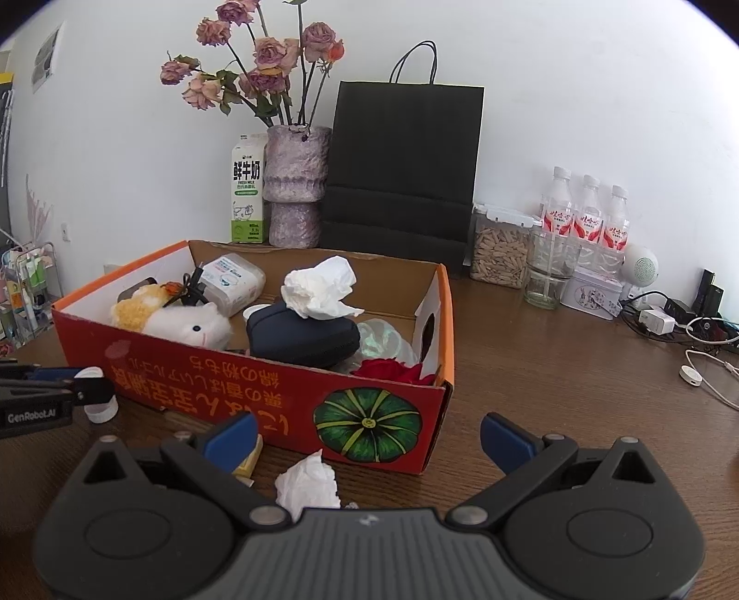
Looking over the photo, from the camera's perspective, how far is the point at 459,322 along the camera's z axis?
1.357ft

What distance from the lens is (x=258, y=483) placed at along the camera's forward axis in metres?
0.185

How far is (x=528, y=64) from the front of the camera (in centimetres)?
45.0

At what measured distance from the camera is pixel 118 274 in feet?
0.941

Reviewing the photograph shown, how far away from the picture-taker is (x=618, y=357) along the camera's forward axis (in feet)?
1.199

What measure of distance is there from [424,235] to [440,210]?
5.0cm

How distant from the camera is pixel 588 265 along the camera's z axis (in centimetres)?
54.0

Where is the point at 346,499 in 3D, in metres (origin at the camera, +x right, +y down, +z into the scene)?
(-0.014, 0.096, 0.183)

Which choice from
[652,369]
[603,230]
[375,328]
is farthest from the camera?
[603,230]

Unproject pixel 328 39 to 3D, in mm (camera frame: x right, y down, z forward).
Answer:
(-66, -462, 389)

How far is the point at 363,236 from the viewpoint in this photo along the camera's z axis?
0.585m

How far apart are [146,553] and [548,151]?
2.347ft

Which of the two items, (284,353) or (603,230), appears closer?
(284,353)

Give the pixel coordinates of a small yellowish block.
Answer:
(250, 462)

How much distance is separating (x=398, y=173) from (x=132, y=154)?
2.920 feet

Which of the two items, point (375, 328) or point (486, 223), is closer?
point (375, 328)

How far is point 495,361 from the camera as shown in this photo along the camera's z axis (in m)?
0.337

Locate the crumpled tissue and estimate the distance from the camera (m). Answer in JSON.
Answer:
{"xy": [308, 483], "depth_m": 0.165}

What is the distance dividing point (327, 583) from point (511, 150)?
2.249 feet
